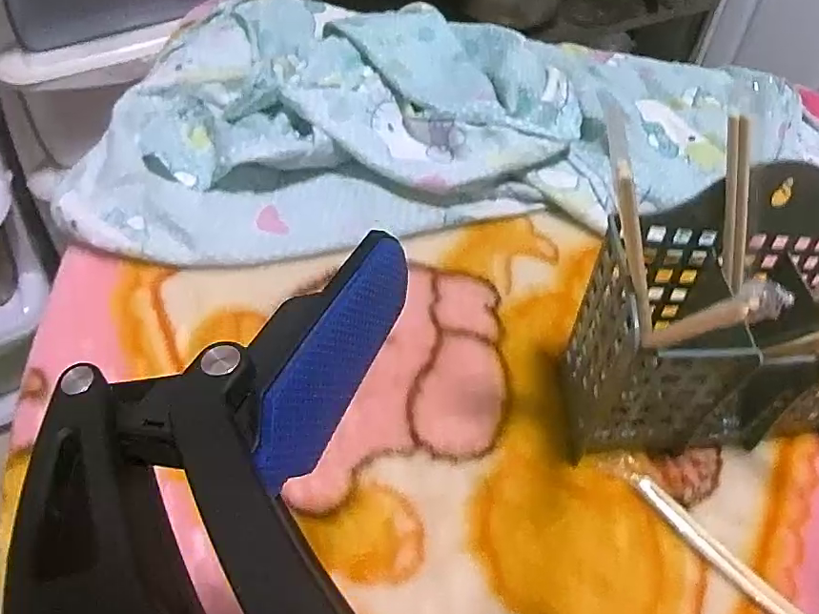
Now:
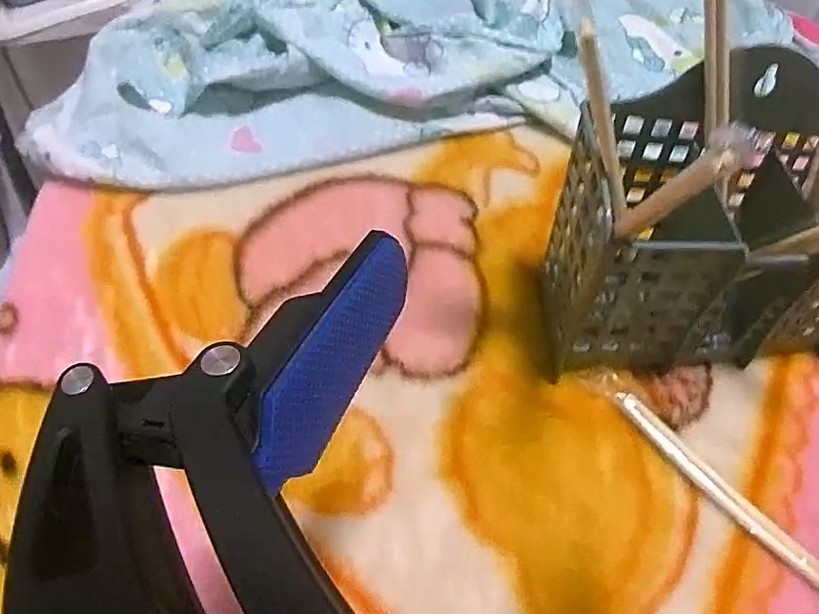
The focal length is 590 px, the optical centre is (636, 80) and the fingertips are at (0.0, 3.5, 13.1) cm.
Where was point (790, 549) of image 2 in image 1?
out of view
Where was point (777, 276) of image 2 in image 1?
[787, 372]
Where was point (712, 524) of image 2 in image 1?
[720, 594]
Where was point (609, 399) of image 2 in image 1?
[626, 480]
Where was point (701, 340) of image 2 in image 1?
[713, 427]
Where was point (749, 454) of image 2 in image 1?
[755, 529]
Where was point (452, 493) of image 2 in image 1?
[479, 564]
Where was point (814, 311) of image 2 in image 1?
out of view
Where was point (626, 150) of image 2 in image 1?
[650, 255]
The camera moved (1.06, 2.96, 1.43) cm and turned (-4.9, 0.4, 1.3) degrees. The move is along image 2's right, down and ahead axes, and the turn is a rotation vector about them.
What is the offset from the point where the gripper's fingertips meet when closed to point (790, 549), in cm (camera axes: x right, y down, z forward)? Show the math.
Match in image 1: out of view, so can't triangulate
Depth by eye ≈ 20.3 cm
Right of the camera ≈ 7.2 cm
Down from the camera ≈ 21.9 cm
Offset = (right, down, depth) - fingertips = (7.2, 21.9, 20.3) - (0.0, 3.5, 13.1) = (7.2, 18.4, 7.2) cm
Is that point where the fingertips would close? no
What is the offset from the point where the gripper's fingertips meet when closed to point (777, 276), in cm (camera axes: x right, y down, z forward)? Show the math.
Match in image 1: (787, 372)
Lens distortion: too large to triangulate
Depth by eye ≈ 26.2 cm
Right of the camera ≈ 6.7 cm
Down from the camera ≈ 9.3 cm
Offset = (right, down, depth) - fingertips = (6.7, 9.3, 26.2) - (0.0, 3.5, 13.1) = (6.7, 5.8, 13.1) cm
Is that point where the fingertips would close? no
